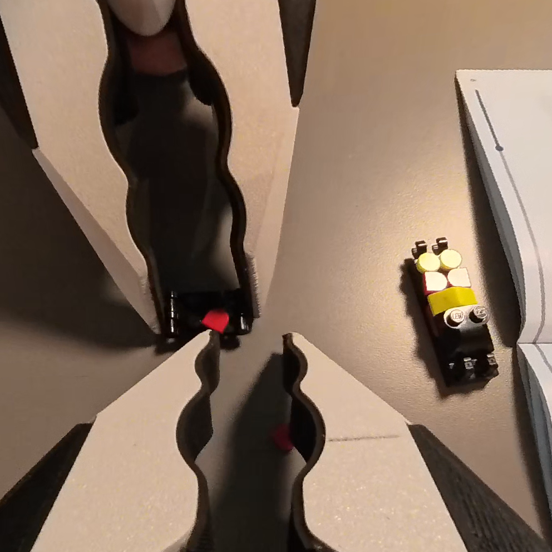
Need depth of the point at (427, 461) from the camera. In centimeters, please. The distance between the lens and the point at (427, 461) is 8.1 cm.
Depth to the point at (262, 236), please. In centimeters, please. Measured from the camera, the point at (262, 236) is 14.8 cm away.
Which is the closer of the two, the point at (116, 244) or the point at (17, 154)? Checking the point at (116, 244) against the point at (17, 154), the one with less depth is the point at (116, 244).
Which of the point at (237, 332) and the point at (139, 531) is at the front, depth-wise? Looking at the point at (237, 332) and the point at (139, 531), the camera sits closer to the point at (139, 531).
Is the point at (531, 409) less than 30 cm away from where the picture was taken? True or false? True
